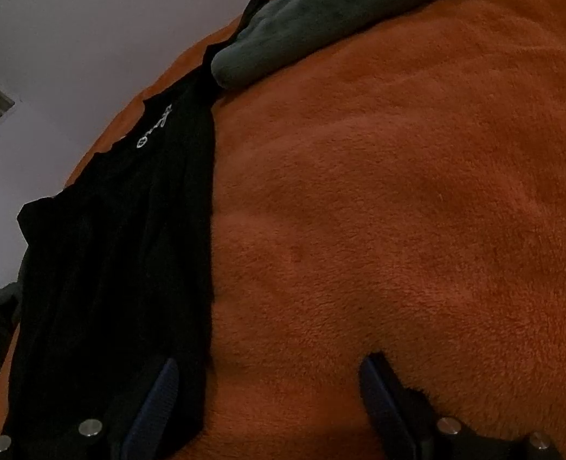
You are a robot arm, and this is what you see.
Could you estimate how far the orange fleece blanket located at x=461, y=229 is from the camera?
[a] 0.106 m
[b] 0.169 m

[a] 0.106 m

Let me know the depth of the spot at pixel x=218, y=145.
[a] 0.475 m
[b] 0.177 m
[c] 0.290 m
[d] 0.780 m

[c] 0.290 m

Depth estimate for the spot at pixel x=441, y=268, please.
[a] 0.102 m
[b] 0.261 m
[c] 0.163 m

[a] 0.102 m

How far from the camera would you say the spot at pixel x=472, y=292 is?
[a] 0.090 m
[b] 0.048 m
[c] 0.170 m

[a] 0.090 m

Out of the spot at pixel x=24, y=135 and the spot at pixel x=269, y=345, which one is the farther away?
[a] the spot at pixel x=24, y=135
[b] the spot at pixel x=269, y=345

[a] the spot at pixel x=24, y=135

